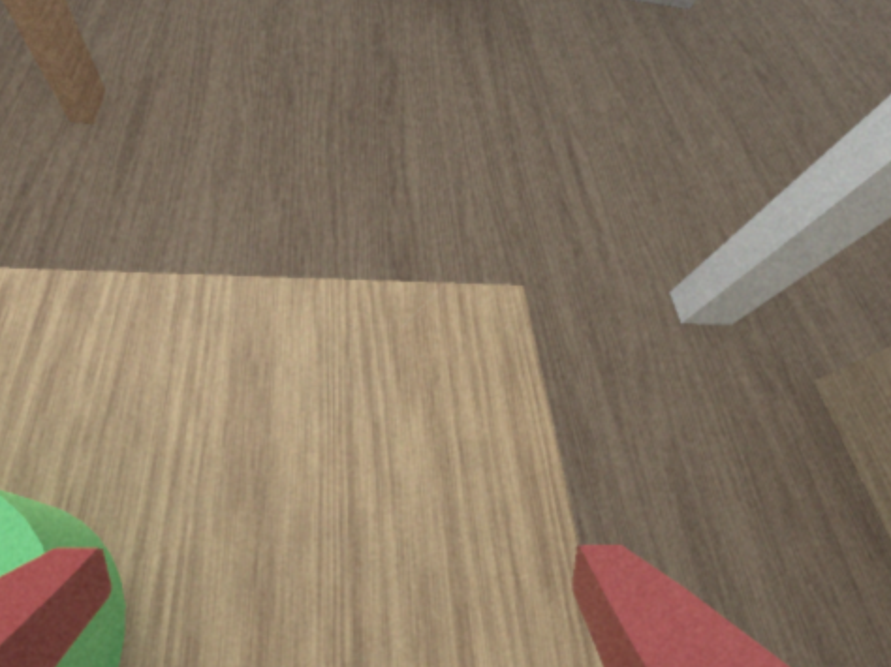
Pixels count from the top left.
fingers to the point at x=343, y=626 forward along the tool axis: 7 cm
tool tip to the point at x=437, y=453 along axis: 12 cm
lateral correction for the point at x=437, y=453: right 2 cm
